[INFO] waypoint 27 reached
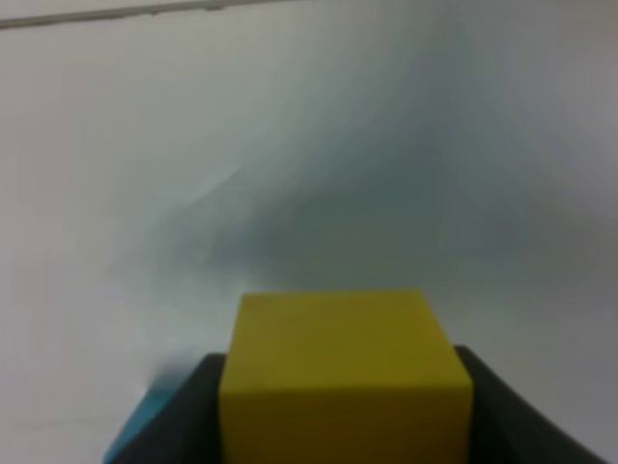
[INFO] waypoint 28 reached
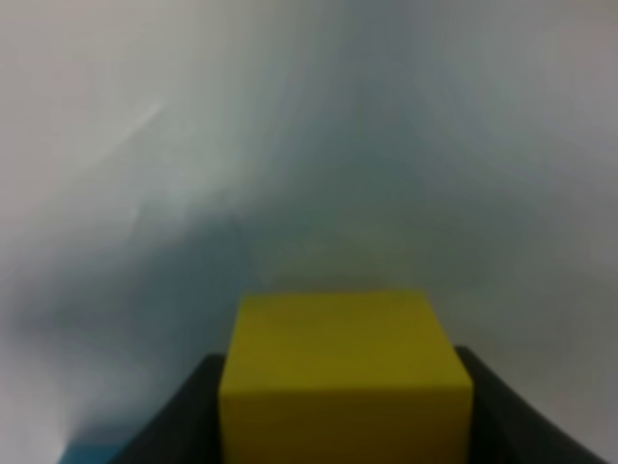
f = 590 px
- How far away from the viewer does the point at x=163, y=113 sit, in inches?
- Roughly 4.7in
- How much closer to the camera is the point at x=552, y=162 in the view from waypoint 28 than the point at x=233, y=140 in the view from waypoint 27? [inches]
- 2.2in
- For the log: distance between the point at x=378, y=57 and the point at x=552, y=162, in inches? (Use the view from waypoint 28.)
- Roughly 1.7in
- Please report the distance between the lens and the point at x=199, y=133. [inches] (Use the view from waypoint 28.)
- Roughly 4.8in
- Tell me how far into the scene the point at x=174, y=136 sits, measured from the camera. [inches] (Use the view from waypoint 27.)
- Roughly 7.1in
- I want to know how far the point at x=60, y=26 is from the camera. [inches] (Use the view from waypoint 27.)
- Roughly 7.0in
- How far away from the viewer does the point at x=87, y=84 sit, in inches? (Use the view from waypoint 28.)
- Roughly 4.6in
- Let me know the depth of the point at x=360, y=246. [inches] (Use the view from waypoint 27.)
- Roughly 7.2in
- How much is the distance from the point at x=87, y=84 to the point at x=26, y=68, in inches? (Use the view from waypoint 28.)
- Roughly 0.5in
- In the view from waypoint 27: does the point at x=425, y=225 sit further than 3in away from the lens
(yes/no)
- Yes
